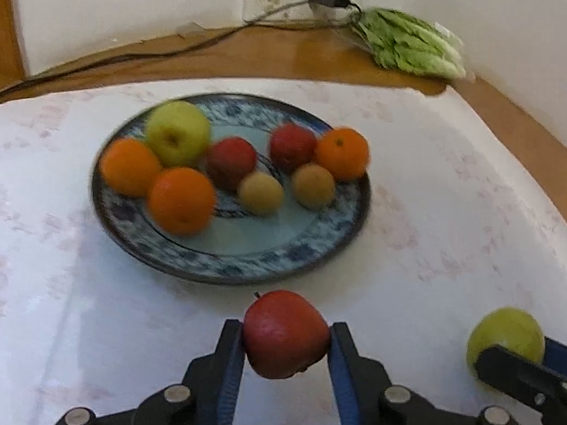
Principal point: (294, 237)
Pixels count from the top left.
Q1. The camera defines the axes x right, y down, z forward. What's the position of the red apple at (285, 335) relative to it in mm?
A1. 1, 29, 104

